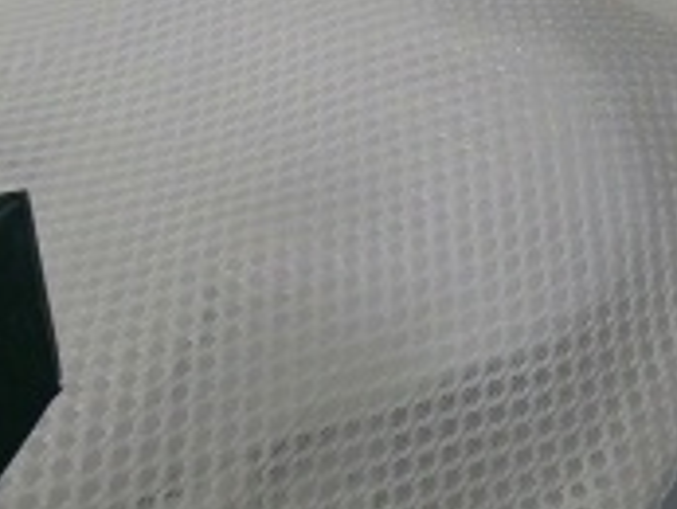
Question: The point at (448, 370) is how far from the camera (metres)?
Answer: 0.15 metres

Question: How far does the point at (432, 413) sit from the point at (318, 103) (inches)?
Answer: 3 inches

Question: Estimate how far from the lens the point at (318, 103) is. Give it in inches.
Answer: 7 inches

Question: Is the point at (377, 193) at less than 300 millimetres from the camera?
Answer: yes

